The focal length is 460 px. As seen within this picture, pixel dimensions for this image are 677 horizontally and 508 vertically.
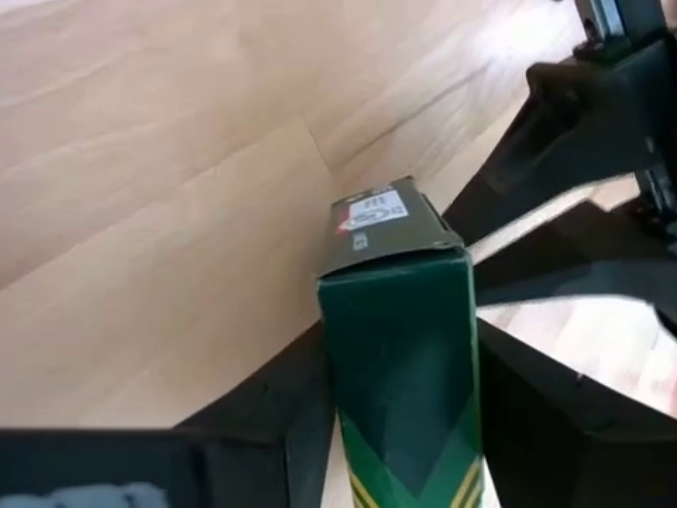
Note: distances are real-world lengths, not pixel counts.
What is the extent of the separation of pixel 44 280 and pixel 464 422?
0.093m

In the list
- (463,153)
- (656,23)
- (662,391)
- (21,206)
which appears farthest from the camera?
(662,391)

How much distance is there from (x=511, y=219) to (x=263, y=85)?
0.088 m

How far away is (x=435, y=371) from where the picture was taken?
0.081m

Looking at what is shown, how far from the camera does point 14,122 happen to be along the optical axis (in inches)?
3.82

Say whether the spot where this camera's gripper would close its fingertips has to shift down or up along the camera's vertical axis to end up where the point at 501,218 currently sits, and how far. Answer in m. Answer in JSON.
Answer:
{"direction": "up", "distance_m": 0.031}

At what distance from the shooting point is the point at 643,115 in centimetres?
12.1

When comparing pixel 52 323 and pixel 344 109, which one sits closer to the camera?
pixel 52 323

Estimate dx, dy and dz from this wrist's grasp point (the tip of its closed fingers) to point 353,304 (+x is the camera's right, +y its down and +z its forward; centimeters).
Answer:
(-1.1, -1.1, -3.0)

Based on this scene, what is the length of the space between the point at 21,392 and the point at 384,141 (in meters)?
0.131

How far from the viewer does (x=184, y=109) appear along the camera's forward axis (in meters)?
0.120

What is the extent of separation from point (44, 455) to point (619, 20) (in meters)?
0.158

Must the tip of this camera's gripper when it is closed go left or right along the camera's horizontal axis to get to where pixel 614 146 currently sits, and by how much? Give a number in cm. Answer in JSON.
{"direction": "right", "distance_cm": 6.5}

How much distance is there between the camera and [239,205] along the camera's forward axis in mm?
132

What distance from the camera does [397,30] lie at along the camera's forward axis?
17.0cm

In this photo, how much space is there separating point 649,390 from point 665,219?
34.9 cm

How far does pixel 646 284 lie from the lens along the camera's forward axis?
144 mm

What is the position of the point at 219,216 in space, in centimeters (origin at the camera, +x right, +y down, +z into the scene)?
(-3.3, -1.0, 12.7)

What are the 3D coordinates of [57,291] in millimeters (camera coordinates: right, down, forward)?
(-63, 8, 103)

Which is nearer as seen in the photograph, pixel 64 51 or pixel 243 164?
pixel 64 51

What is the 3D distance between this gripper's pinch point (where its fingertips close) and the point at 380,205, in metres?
0.031

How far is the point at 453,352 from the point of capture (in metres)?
0.080

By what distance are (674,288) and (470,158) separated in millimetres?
96

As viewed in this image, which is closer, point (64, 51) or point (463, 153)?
point (64, 51)

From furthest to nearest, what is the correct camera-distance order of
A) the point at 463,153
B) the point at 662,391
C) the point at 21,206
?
the point at 662,391
the point at 463,153
the point at 21,206

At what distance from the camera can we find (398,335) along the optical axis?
8.0cm

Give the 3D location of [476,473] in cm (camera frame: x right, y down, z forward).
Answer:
(2.6, 4.2, 8.6)
